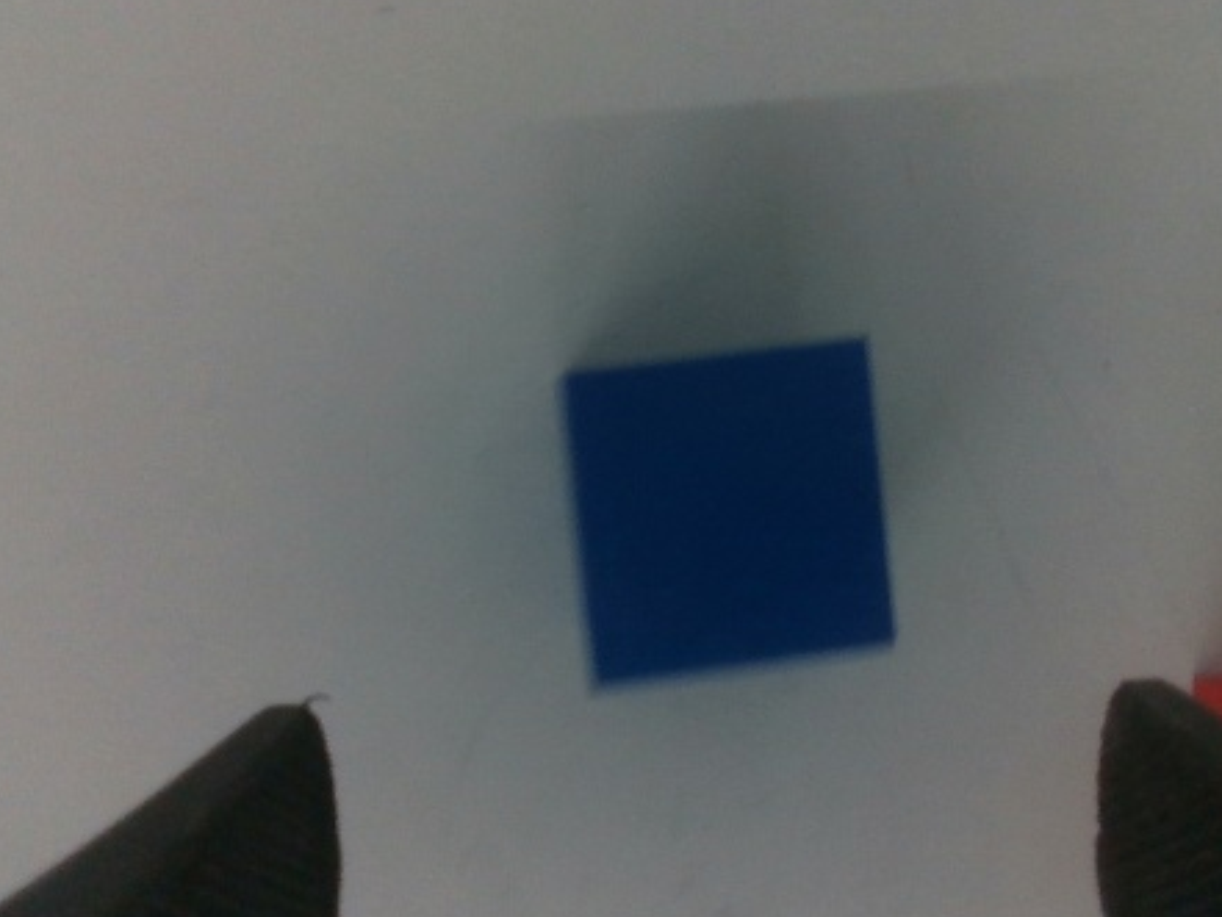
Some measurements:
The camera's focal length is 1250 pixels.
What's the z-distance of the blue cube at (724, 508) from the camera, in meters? Approximately 0.200 m.
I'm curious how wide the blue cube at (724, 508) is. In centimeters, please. It's about 5.1 cm across.
